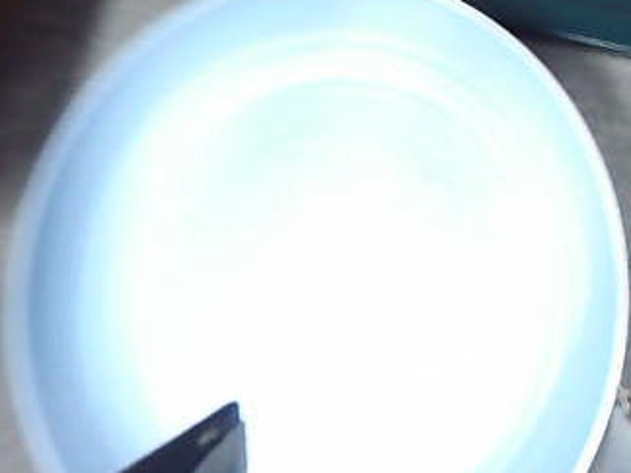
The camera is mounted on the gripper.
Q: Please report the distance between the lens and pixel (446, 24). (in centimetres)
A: 26.4 centimetres
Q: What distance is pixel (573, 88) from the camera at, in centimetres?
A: 26.3 centimetres
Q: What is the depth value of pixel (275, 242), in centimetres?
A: 29.6 centimetres
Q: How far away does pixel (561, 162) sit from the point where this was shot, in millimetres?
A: 262 millimetres
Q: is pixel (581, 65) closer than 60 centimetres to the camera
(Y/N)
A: Y
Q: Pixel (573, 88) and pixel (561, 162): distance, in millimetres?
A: 23 millimetres
